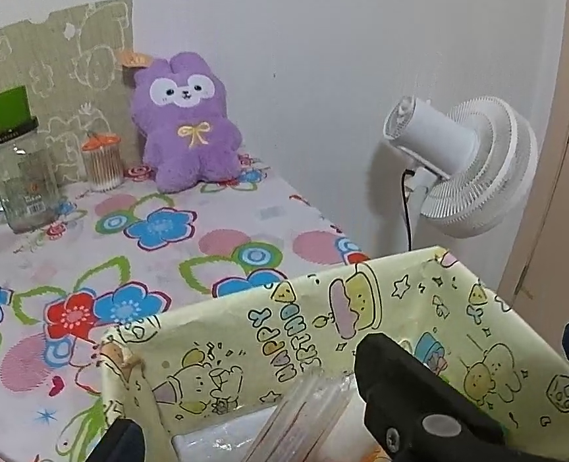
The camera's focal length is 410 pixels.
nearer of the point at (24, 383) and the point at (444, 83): point at (24, 383)
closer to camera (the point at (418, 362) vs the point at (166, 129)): point at (418, 362)
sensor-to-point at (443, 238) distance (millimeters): 1079
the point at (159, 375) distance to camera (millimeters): 181
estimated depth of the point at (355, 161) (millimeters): 822
